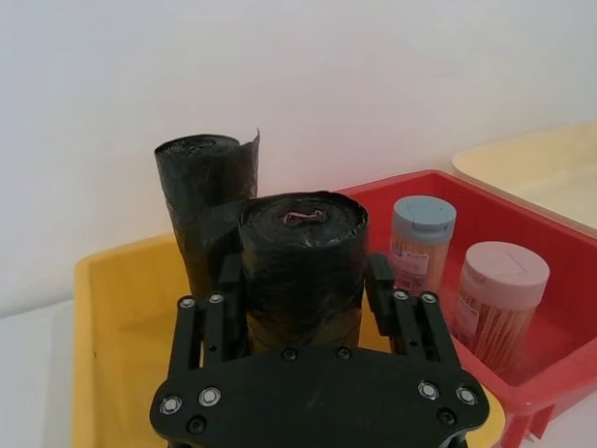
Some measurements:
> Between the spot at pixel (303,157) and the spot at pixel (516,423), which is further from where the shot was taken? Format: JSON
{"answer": "spot at pixel (303,157)"}
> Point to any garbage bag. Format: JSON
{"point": [303, 257]}
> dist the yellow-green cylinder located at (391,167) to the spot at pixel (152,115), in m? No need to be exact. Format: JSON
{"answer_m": null}
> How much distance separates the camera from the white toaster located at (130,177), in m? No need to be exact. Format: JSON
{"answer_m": null}
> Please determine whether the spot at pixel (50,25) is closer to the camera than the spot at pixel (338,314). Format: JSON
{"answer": false}
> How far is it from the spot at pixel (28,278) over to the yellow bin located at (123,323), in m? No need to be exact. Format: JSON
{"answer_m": 0.10}
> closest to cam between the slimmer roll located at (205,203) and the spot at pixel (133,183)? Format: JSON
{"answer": "slimmer roll located at (205,203)"}
